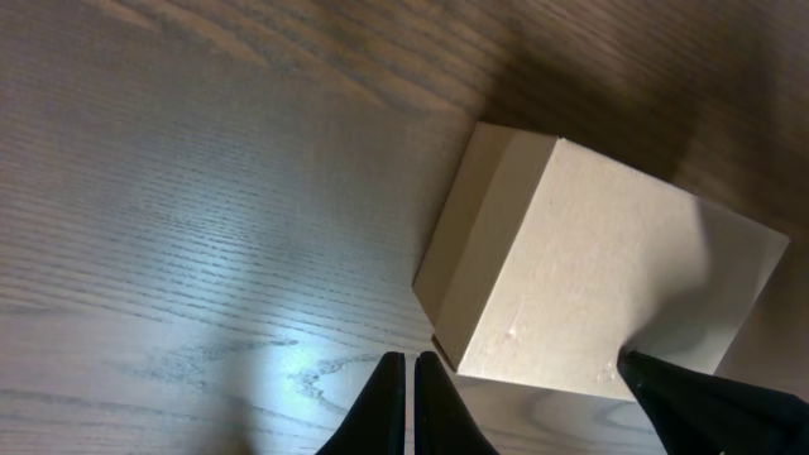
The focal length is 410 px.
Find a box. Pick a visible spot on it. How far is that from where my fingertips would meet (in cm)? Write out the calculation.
Where the fingertips would meet: at (404, 373), depth ≈ 9.5 cm
Box: at (585, 263), depth ≈ 22.0 cm
Ahead = object depth - fingertip depth = 22.0 - 9.5 = 12.5 cm
Right of the fingertips ≈ 9.6 cm
Down from the fingertips ≈ -1.5 cm
Straight-line distance = sqrt(ahead^2 + right^2 + down^2) = sqrt(12.5^2 + 9.6^2 + (-1.5)^2) = 15.8 cm
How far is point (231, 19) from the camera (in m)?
0.23
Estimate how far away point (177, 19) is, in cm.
22.5
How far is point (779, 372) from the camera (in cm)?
48.0
